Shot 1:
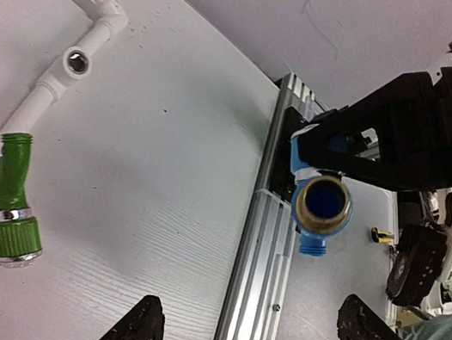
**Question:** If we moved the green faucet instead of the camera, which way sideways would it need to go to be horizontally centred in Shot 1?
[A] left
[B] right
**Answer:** B

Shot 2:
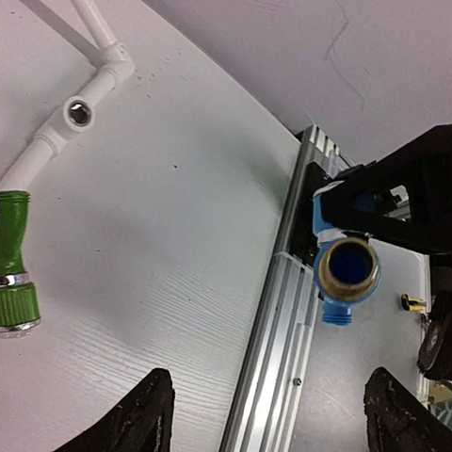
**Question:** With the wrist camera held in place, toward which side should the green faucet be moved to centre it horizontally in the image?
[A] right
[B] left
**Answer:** A

